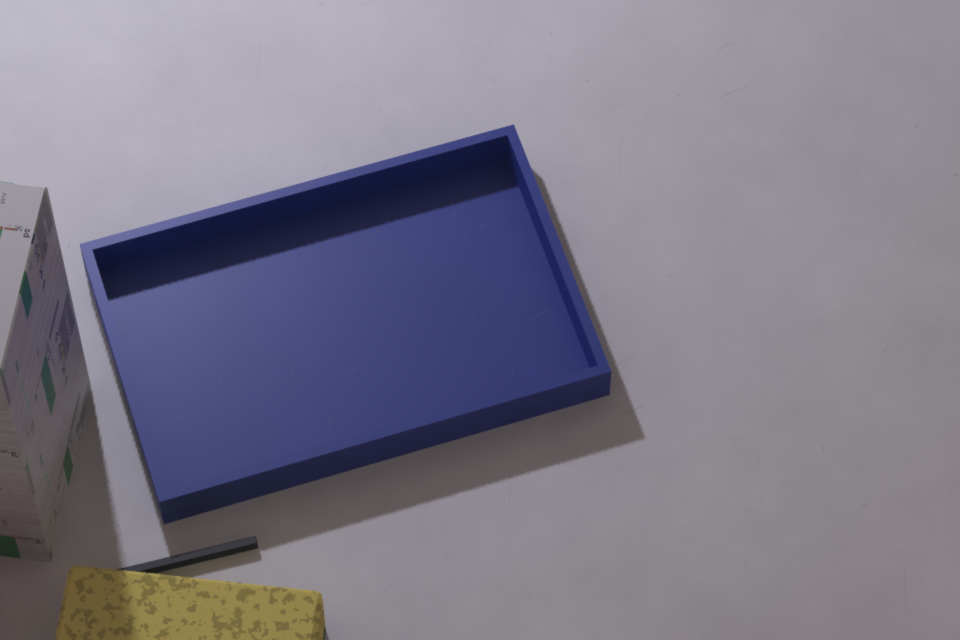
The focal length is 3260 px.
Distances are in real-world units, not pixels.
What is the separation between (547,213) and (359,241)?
87mm

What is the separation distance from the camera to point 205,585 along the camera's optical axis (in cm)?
135.8

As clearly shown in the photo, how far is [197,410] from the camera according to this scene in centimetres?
143.6

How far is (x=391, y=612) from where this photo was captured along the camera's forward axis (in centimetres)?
139.1

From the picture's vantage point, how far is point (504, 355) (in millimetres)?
1449

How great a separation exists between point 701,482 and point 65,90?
0.35 metres

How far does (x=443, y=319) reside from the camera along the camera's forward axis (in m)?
1.46

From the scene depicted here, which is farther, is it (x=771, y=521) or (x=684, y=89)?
(x=684, y=89)

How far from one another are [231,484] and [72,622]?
97mm

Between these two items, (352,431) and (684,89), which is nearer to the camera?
(352,431)

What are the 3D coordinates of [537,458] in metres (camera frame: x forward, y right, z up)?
(1.427, 0.025, -0.061)

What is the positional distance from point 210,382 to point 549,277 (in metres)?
0.16

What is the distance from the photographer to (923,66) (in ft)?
5.02

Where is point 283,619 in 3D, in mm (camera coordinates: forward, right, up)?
(1350, -81, -124)

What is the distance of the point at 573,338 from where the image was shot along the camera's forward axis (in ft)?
4.77

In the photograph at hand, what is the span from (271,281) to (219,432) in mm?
79

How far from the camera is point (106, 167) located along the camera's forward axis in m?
1.50

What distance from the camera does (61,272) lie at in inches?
53.04

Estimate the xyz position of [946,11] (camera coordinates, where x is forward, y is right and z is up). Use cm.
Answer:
(154.4, 22.1, 14.6)

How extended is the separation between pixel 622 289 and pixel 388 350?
0.361 ft
